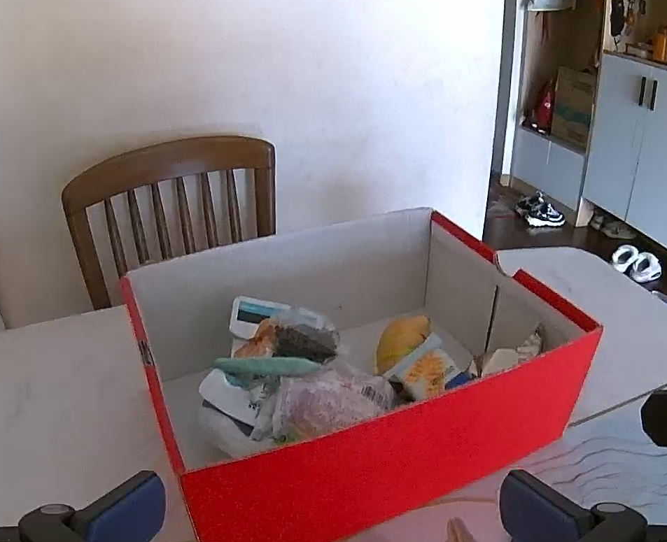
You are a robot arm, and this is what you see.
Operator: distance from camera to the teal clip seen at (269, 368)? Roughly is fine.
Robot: about 34cm
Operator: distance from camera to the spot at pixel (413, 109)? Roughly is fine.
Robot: about 123cm
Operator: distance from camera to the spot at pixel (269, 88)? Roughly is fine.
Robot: about 110cm
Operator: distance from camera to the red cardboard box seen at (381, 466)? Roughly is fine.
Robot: about 27cm
